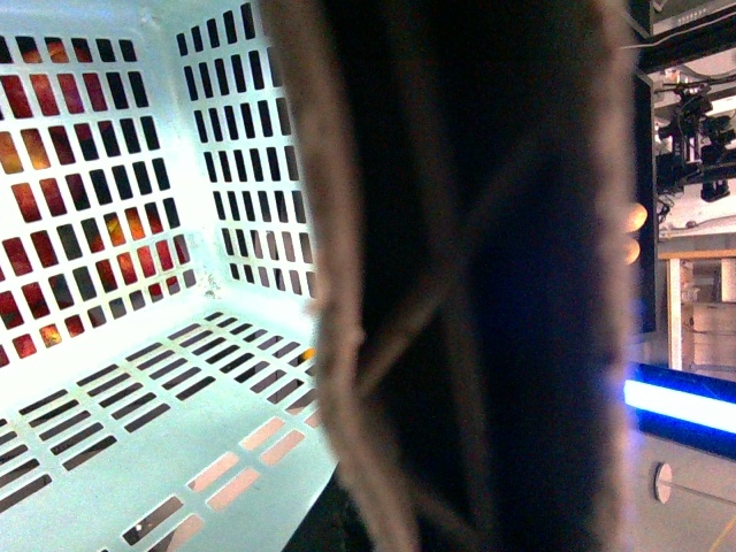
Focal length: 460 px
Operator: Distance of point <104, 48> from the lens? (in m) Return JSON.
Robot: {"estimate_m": 0.271}
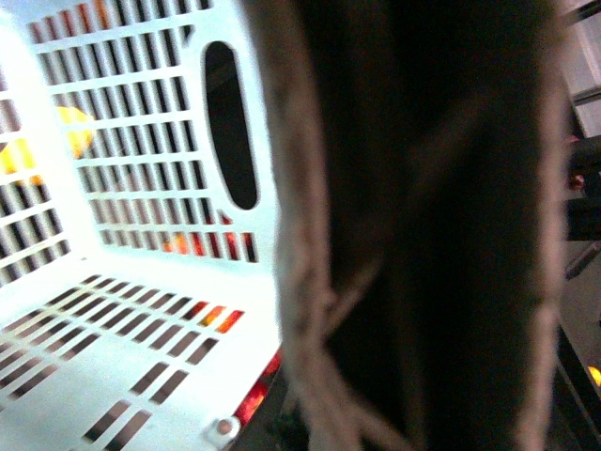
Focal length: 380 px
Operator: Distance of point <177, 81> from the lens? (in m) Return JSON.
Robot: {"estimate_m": 0.261}
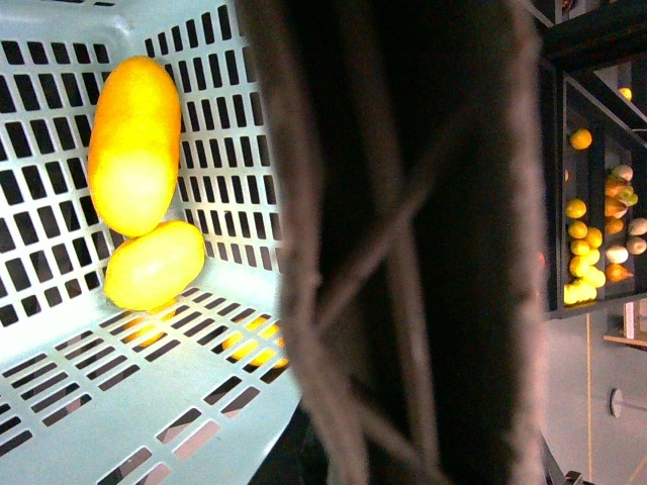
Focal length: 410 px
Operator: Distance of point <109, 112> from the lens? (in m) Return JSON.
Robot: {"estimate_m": 0.255}
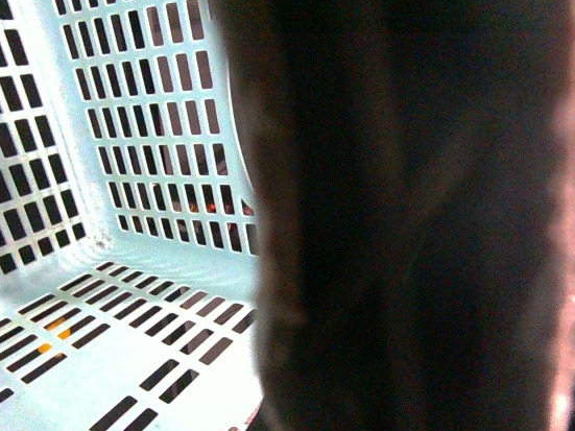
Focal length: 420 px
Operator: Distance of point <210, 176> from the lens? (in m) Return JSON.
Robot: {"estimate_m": 0.293}
